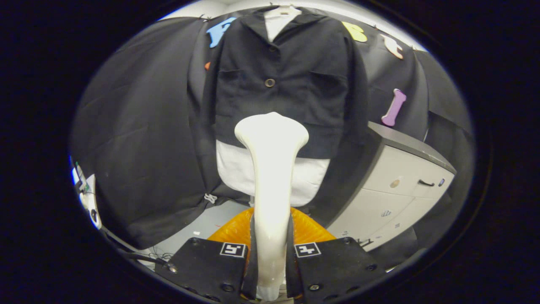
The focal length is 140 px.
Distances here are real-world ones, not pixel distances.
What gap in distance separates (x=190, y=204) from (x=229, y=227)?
136.7 cm

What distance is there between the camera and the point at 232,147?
1.211 feet

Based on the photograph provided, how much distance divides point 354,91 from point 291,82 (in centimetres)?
17.7

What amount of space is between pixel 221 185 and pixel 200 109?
0.89 meters

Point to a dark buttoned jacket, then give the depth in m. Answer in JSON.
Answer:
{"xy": [287, 80], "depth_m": 0.279}

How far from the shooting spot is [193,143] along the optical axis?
36.83 inches

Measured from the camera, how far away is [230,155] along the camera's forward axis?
37.9cm

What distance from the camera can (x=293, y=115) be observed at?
31.0 cm

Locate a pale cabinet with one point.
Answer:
[396, 190]

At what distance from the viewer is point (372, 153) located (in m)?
0.27

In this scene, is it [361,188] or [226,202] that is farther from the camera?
[226,202]

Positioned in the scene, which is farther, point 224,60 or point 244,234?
point 224,60

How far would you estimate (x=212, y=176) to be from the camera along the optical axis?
3.904 feet

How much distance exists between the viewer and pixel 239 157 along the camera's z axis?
1.222 feet

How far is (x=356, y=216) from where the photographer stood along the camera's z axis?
363 mm

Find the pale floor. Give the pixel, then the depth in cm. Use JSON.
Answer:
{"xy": [211, 219], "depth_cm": 105.7}

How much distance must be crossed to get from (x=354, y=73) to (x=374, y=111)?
53.6 cm

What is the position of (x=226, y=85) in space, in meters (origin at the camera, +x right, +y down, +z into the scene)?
(-0.131, -0.218, 0.311)

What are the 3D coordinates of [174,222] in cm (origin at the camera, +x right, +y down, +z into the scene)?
(-92.5, 72.7, 83.5)

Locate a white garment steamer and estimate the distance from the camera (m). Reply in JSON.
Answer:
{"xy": [272, 177], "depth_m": 0.127}

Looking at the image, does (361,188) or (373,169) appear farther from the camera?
(361,188)

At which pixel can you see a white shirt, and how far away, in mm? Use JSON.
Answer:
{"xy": [236, 173], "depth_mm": 394}
